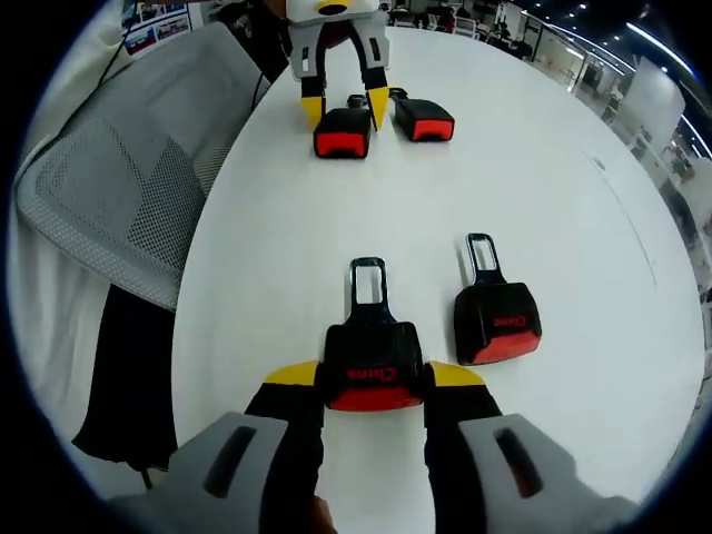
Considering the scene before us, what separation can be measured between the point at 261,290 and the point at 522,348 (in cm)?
17.4

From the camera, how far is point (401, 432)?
0.11 meters

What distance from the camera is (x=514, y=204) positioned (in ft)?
0.64

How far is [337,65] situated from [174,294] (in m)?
0.56

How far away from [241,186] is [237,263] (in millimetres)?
92

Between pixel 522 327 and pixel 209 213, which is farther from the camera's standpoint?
pixel 209 213

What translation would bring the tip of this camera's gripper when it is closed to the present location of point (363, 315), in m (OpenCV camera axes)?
(-0.004, -0.033, 0.013)

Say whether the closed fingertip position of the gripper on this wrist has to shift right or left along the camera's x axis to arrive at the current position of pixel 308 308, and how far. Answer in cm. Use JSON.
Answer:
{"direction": "left", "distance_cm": 3.9}

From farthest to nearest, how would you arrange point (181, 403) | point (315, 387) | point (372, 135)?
point (372, 135)
point (181, 403)
point (315, 387)

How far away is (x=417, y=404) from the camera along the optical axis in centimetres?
10.3

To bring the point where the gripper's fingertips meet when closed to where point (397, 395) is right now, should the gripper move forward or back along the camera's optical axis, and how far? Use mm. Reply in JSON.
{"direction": "back", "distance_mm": 25}

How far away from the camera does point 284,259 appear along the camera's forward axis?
0.542 feet

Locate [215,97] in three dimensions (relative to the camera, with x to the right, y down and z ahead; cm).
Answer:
(-22.1, -25.4, 23.1)

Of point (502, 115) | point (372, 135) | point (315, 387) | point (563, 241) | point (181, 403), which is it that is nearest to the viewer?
point (315, 387)

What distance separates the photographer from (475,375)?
0.09 metres

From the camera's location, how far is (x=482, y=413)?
2.56 inches

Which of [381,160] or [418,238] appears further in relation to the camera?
[381,160]

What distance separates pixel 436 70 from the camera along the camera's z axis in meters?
0.40

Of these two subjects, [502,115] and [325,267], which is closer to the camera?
[325,267]

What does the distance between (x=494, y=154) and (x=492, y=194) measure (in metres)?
0.09

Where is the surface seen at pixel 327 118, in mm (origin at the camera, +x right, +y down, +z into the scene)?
(-35, -147, 198)

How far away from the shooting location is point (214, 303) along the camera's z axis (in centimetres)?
14.9

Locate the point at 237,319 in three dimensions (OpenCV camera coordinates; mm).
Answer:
(-86, 36, 144)

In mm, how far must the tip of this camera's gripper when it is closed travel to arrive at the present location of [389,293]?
54

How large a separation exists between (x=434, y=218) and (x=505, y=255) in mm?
67

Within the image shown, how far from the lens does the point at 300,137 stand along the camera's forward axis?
0.24 metres

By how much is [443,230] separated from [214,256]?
187 mm
